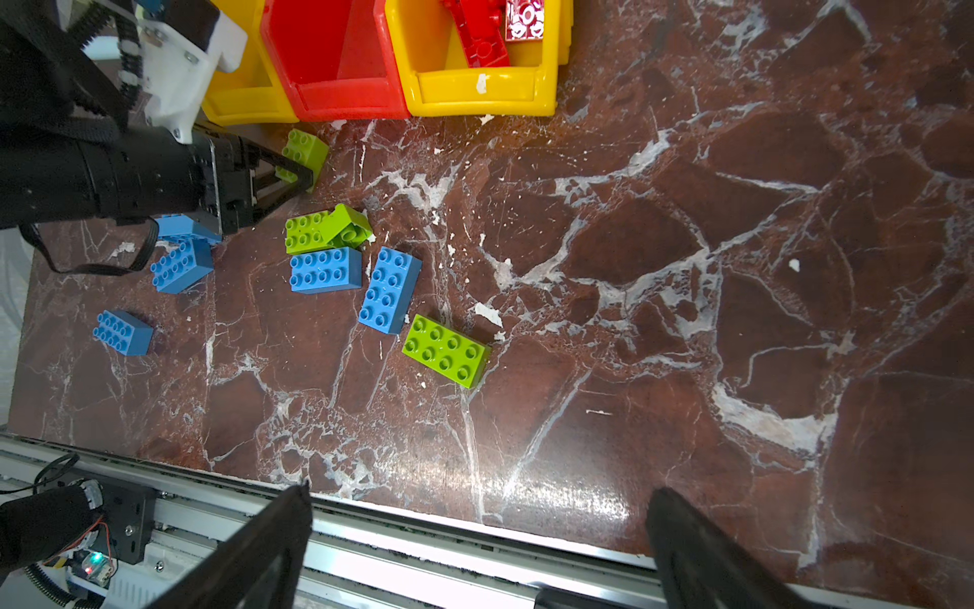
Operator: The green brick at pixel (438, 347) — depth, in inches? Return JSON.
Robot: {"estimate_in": 10.5}
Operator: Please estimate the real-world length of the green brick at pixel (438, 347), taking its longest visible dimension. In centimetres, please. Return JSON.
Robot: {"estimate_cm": 6.7}
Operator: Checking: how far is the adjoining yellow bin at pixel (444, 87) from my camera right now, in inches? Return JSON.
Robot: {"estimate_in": 10.3}
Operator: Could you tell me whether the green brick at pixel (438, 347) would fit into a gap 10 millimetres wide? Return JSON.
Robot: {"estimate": false}
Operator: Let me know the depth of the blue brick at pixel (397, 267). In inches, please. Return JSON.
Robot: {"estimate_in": 11.1}
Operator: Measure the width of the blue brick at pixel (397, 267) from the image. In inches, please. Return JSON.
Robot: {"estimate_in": 1.5}
